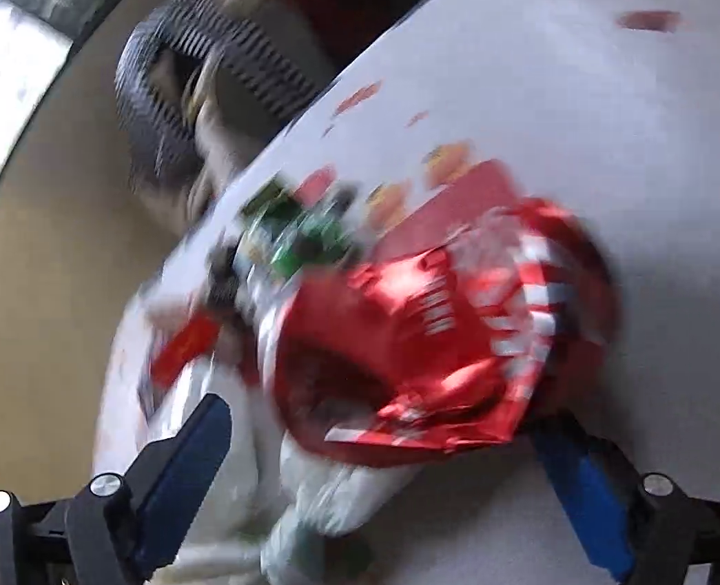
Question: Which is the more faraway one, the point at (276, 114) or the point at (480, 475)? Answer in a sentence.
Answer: Given the point at (276, 114) and the point at (480, 475), the farther one from the lens is the point at (276, 114).

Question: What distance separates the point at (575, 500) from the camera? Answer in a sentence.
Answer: The camera is separated from the point at (575, 500) by 3.0 inches.

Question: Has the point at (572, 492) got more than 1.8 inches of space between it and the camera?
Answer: Yes

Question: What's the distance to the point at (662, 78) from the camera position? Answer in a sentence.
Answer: The camera sees the point at (662, 78) at a depth of 5.7 inches.

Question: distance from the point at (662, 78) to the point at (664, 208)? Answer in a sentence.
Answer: Between the point at (662, 78) and the point at (664, 208), the distance is 3.0 inches.

